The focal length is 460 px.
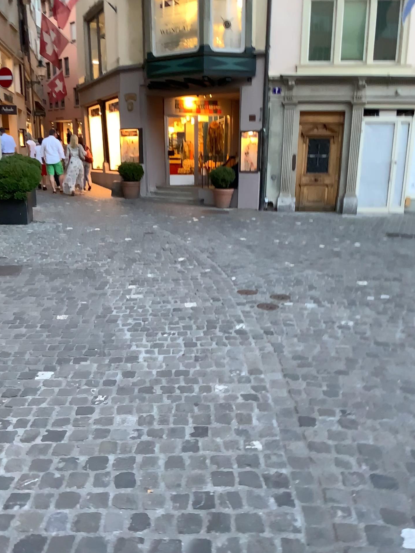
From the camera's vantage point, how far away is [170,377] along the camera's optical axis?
2771 mm

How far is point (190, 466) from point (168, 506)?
9.4 inches

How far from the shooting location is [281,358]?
3073mm

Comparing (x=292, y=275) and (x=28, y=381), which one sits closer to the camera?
(x=28, y=381)

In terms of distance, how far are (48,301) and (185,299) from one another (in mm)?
1225

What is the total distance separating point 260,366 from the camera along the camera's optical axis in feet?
9.66

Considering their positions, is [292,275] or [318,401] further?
[292,275]

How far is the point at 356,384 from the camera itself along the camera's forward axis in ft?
8.96

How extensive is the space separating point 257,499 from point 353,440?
2.12ft

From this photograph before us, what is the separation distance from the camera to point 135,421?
2.29m

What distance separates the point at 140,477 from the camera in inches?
75.0

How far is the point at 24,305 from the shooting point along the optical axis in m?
3.97

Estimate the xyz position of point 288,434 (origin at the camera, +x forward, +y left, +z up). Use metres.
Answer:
(2.22, -0.39, -0.75)

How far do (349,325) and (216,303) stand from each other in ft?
3.85

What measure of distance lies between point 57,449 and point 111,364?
0.89 m

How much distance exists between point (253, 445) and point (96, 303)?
2.37 meters

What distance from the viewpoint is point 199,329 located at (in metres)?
3.54

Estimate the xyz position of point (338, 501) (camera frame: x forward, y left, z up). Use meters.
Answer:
(1.80, -0.51, -0.87)

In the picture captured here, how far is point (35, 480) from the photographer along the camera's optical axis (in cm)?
188

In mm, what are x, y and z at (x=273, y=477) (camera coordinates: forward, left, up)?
(1918, -271, -831)
